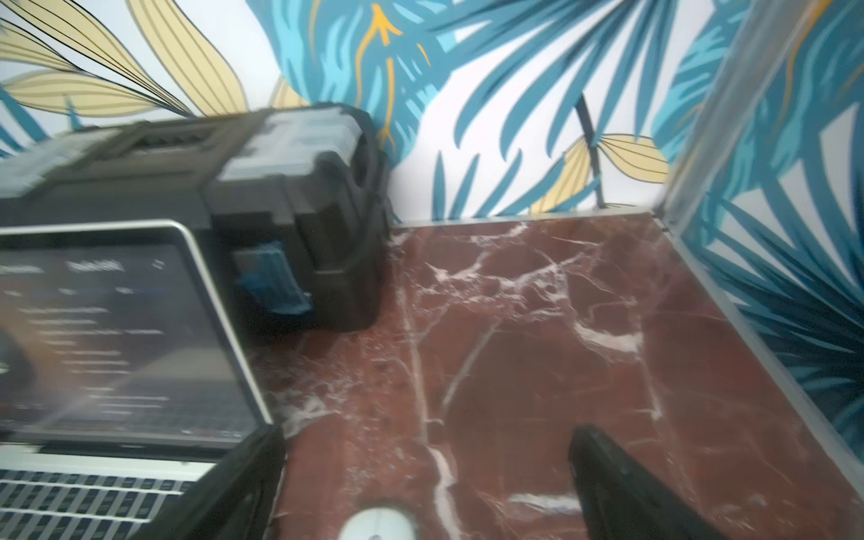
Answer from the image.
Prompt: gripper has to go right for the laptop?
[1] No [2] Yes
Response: [1] No

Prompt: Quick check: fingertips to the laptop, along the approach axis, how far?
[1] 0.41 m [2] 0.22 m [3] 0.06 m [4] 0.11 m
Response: [4] 0.11 m

